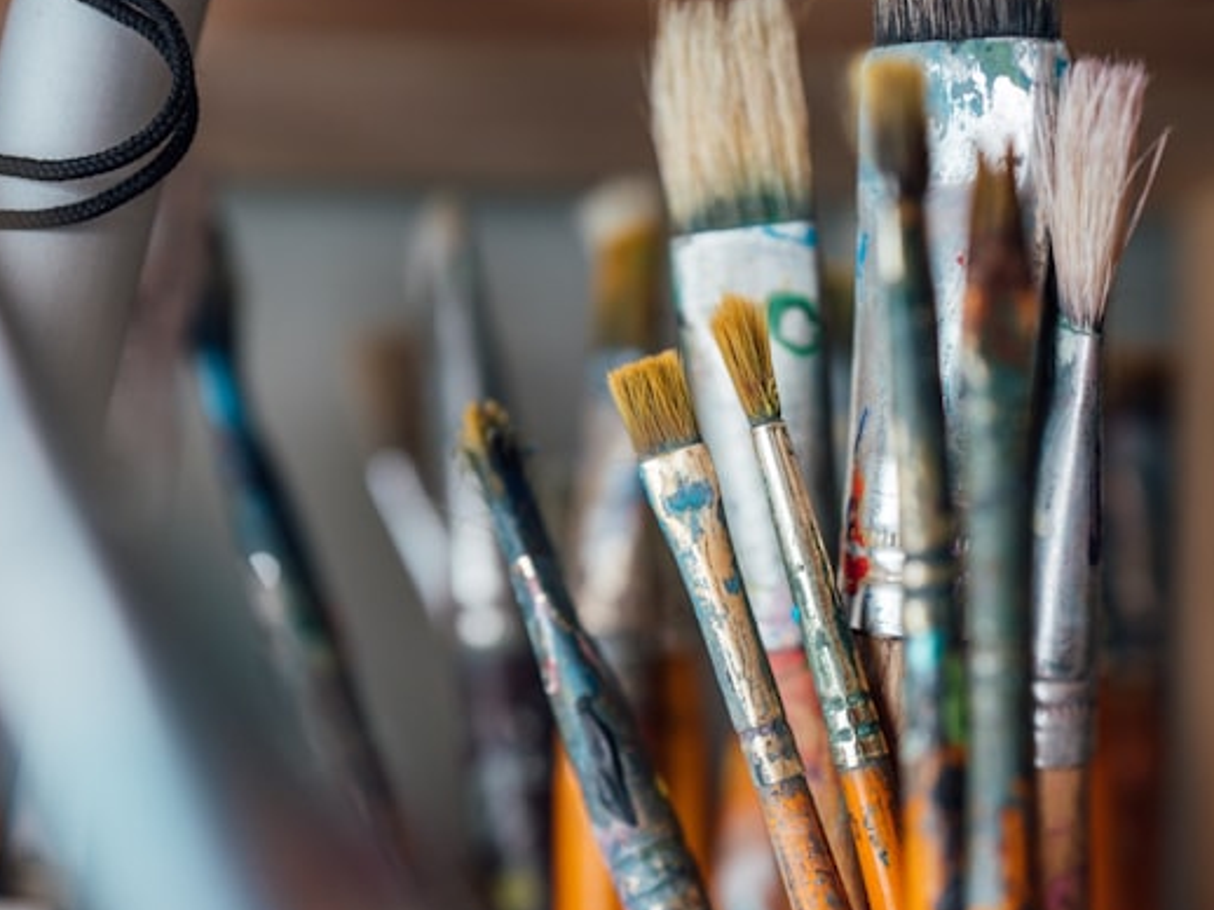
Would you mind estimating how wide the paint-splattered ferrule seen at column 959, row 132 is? 3.1 cm
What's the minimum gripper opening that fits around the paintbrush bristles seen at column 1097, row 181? 1.6 cm
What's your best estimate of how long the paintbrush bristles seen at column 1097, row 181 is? 4.2 cm
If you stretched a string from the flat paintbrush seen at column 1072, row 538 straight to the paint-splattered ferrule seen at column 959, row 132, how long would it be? 6.9 cm
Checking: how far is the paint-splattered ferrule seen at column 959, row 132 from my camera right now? 37.2 cm
